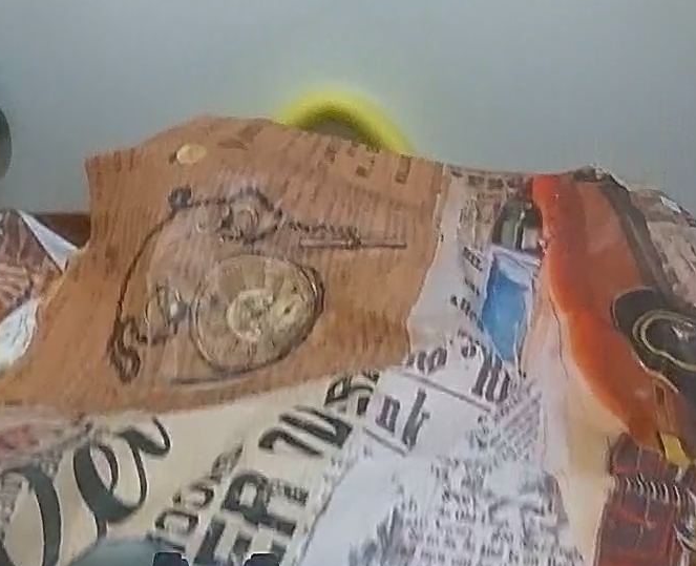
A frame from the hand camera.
How far is the surface at <197, 8> located from the surface at <556, 41>?
(A) 782 mm
(B) 1364 mm
(C) 2380 mm
(D) 4151 mm
A
Need to know if the surface at <236, 536> is further from the camera than the surface at <197, 8>.
(A) Yes
(B) No
B
Is the surface at <183, 506> more distant from the camera than 200 mm?
(A) No
(B) Yes
B
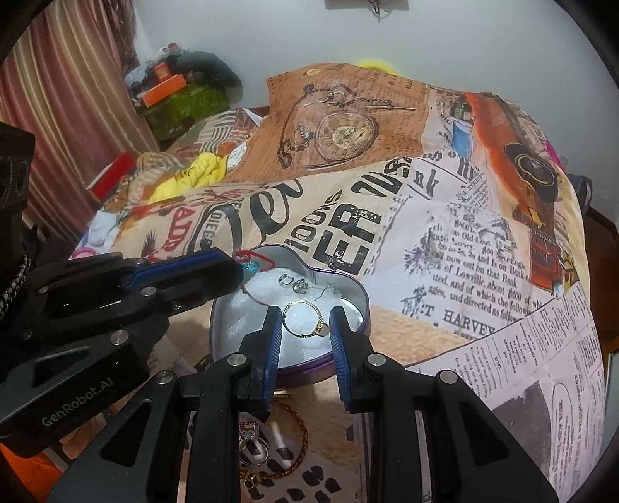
How far is the surface at <479, 243> located from the surface at <446, 293>?
(A) 102 mm
(B) 63 mm
B
Need to know if the surface at <252, 403> is further from the camera than the surface at <479, 243>.
(A) No
(B) Yes
A
Is the surface at <219, 82> more distant from the camera than 900 mm?
(A) No
(B) Yes
B
